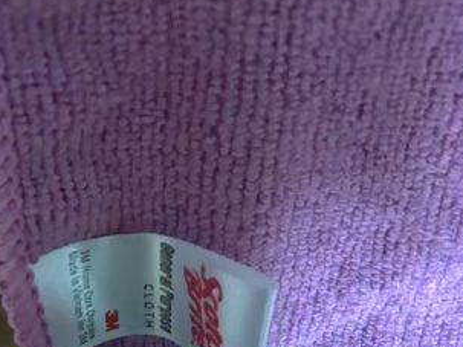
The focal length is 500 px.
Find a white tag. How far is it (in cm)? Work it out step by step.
Pixel: (135, 283)
Endpoints: (38, 287), (268, 328)
Span in pixels = sqrt((268 - 38)**2 + (328 - 287)**2) = 234 px
True span ~ 3.9 cm
Distance = focal length * true span / span in pixels = 500 * 3.9 / 234 = 8.3 cm
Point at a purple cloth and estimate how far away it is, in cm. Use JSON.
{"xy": [367, 119], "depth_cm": 7.4}
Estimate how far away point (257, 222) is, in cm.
8.0
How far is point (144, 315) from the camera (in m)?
0.087
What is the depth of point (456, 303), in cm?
9.2
